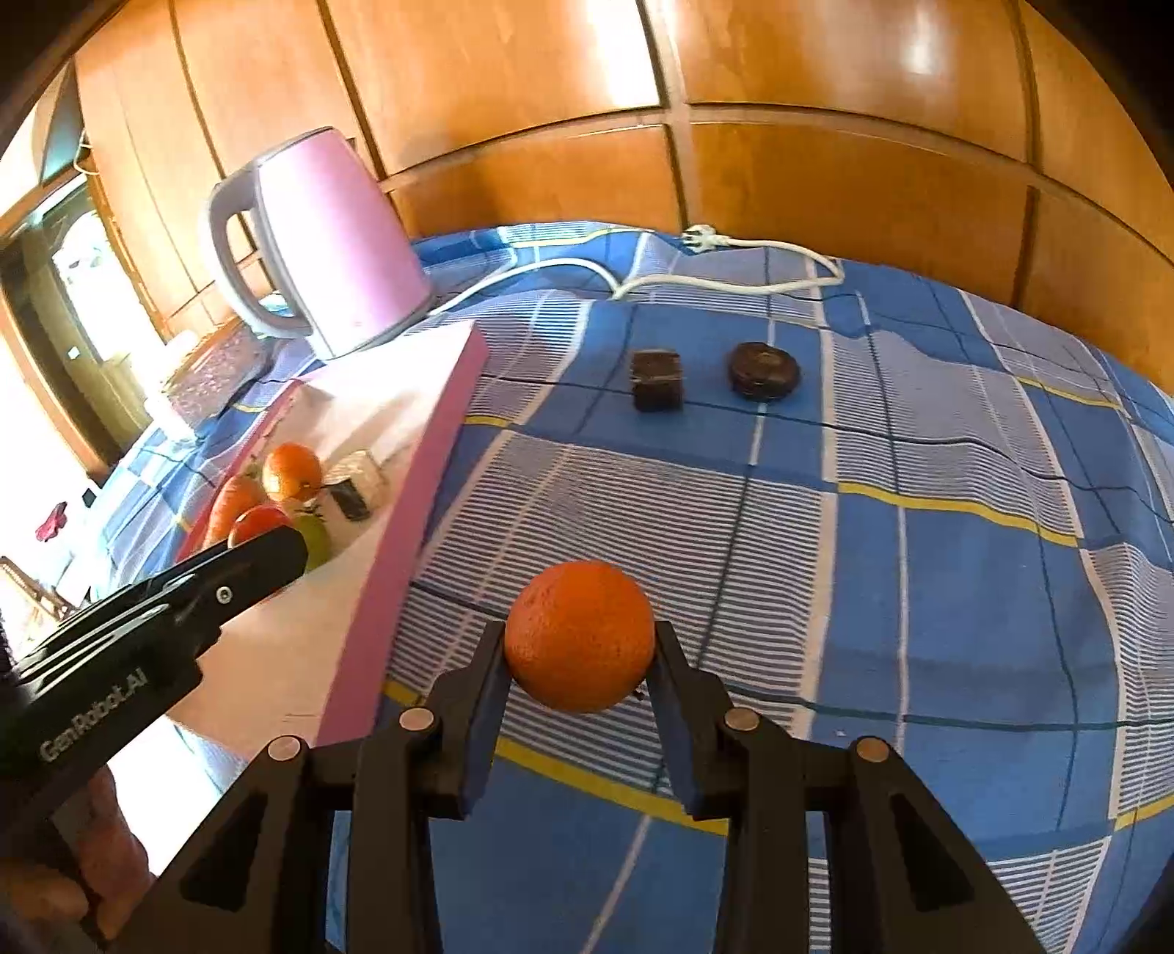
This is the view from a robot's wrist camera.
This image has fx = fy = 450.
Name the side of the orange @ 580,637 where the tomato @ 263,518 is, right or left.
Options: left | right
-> left
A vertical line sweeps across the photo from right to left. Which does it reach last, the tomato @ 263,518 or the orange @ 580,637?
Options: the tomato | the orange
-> the tomato
